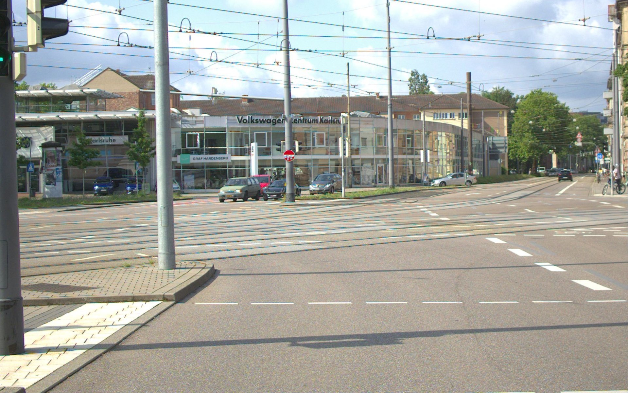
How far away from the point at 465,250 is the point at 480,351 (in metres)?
12.4

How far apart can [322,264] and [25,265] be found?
205 inches

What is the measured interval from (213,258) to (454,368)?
473 inches

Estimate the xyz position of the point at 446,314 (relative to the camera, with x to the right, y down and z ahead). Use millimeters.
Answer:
(1528, 1372, 12712)

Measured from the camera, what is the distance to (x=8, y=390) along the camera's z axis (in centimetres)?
804

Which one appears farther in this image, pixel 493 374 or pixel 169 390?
pixel 493 374

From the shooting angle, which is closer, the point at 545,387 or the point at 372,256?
the point at 545,387

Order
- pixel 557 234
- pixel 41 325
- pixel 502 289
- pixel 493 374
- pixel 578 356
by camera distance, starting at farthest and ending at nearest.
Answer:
pixel 557 234, pixel 502 289, pixel 41 325, pixel 578 356, pixel 493 374

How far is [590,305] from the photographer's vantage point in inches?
541

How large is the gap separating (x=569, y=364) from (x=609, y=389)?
1.08 metres

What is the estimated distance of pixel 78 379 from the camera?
340 inches

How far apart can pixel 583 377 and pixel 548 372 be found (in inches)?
11.8

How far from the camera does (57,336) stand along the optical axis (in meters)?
10.8

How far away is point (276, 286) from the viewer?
15.7 m

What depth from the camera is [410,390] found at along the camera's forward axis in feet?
26.7

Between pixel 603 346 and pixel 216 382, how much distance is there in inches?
152

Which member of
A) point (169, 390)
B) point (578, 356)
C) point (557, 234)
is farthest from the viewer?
point (557, 234)

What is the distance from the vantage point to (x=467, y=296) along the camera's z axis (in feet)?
48.5

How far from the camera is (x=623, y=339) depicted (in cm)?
1082

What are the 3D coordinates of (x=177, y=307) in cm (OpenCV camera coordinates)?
(-156, 133, 1305)

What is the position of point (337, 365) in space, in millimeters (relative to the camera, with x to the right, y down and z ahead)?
(212, 1418, 9238)

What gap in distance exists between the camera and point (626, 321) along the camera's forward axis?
40.2 feet

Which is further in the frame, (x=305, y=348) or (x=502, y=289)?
(x=502, y=289)
